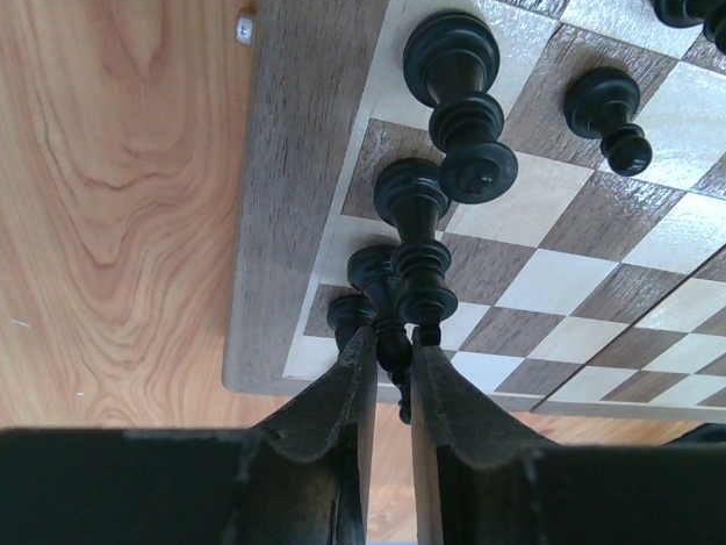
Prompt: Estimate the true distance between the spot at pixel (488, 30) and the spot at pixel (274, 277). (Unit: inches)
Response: approx. 3.6in

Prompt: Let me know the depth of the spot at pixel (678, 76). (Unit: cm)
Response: approx. 10.3cm

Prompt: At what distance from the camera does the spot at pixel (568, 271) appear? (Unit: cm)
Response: approx. 15.5cm

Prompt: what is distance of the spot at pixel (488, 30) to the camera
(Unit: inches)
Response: approx. 3.6in

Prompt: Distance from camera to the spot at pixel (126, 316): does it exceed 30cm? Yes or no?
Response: no

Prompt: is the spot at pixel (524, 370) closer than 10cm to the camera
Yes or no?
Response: no

